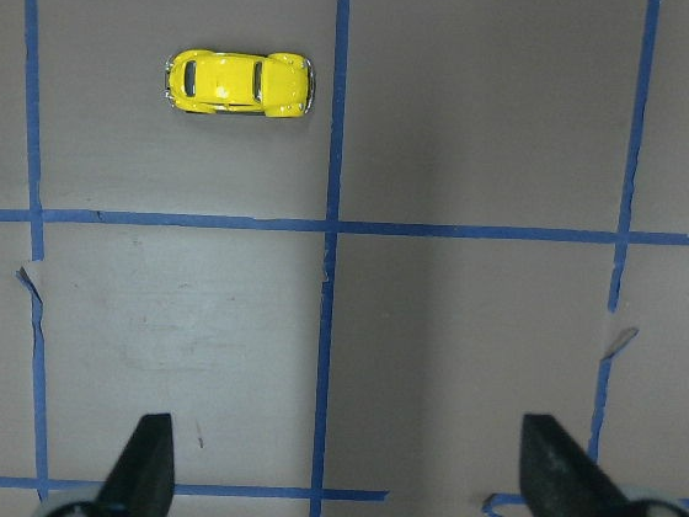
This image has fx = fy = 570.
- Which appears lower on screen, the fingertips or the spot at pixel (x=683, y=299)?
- The fingertips.
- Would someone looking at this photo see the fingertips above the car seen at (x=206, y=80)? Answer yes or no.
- No.
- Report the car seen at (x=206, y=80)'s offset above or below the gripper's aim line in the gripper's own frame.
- Up: 5.2 in.
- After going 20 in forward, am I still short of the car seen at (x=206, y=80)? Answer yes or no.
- No.
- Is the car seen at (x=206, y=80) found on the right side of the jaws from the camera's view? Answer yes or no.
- No.
